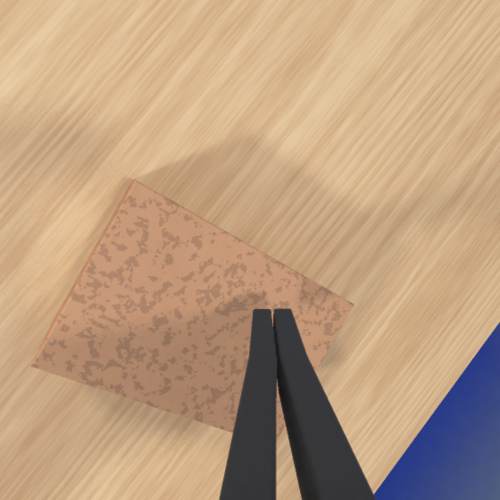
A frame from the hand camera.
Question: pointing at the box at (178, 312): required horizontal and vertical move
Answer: left by 4.2 cm, up by 0.1 cm

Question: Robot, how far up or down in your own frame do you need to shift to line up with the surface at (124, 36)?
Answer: up by 12.0 cm

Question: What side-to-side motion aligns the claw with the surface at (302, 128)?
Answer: right by 2.3 cm

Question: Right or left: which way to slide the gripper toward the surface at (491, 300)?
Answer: right

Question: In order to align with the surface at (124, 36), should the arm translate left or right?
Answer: left

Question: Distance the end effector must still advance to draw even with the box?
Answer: ~1.1 cm

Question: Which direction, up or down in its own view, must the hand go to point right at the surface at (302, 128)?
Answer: up

